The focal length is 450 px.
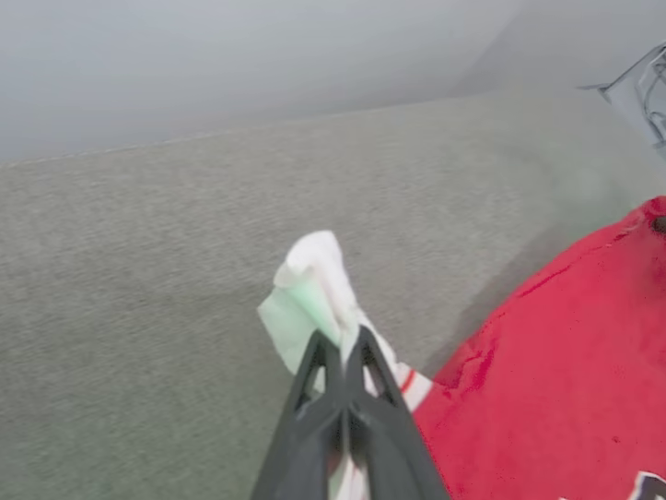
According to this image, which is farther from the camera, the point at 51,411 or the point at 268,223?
the point at 268,223

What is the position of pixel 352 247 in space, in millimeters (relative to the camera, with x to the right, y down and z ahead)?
(10, -1, 251)

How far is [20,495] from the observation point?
149 mm

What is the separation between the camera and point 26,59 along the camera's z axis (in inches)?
10.99

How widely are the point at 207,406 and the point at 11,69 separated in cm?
24.6

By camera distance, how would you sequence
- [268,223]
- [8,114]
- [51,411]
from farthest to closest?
1. [8,114]
2. [268,223]
3. [51,411]

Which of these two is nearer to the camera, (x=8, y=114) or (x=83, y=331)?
(x=83, y=331)

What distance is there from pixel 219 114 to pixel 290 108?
0.227 ft

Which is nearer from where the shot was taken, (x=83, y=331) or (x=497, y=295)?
(x=83, y=331)

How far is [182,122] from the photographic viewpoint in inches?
15.01

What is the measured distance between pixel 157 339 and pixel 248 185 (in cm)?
9.3

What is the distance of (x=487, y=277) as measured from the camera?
284 mm

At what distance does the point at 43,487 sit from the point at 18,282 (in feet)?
0.264

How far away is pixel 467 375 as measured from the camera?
23.3cm

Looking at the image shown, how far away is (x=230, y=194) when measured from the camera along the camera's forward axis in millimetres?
238

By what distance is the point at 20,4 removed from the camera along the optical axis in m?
0.248

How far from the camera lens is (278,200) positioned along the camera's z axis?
0.246m

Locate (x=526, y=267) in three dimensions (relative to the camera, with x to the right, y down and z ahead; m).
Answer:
(0.129, 0.012, 0.300)

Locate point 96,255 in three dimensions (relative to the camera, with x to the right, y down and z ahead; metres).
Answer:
(-0.104, 0.003, 0.201)

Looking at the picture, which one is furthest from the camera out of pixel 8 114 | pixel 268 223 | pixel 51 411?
pixel 8 114

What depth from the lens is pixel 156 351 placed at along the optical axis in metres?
0.189

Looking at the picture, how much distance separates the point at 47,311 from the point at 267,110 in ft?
0.935

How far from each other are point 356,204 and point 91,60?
0.197 metres
